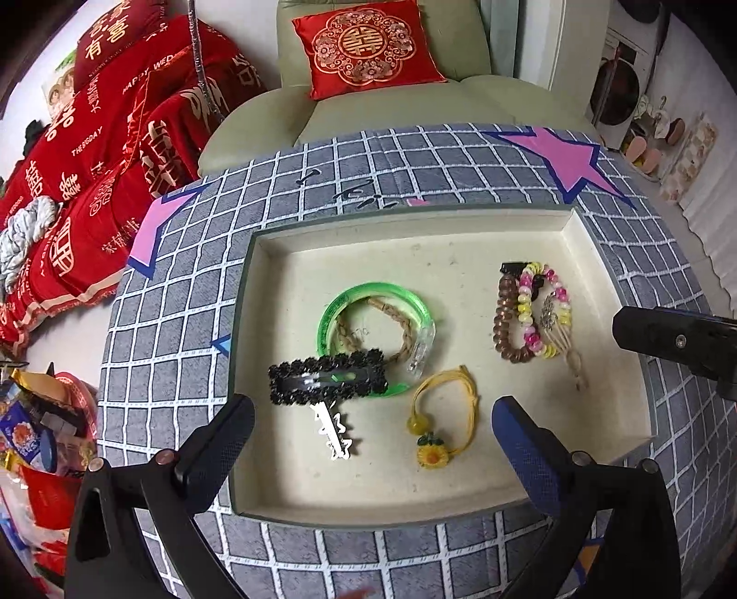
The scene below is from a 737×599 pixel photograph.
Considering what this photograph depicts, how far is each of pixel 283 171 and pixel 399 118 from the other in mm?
389

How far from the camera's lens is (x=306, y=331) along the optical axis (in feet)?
0.675

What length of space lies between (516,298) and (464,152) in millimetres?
223

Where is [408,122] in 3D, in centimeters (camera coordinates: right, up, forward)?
(8.0, 41.8, 51.3)

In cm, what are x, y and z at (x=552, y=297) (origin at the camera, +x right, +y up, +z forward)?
(14.7, 1.4, 19.6)

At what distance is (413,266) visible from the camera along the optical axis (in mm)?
222

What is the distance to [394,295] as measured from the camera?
0.631 ft

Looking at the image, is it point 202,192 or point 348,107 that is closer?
point 202,192

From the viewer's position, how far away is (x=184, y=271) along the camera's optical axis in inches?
9.85

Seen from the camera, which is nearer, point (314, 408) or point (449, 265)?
point (314, 408)

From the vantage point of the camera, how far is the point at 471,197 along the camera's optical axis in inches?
10.00

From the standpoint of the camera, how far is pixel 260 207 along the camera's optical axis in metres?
0.278

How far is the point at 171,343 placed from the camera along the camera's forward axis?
21.6 cm

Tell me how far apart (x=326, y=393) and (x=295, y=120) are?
67.3 cm

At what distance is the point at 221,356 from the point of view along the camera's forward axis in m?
0.207

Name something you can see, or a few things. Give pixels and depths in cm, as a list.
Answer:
- grid-patterned cloth (184, 323): 22.4 cm
- cream tray (461, 498): 14.5 cm

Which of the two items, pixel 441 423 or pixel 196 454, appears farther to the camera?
pixel 441 423

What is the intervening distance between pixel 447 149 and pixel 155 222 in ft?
1.338
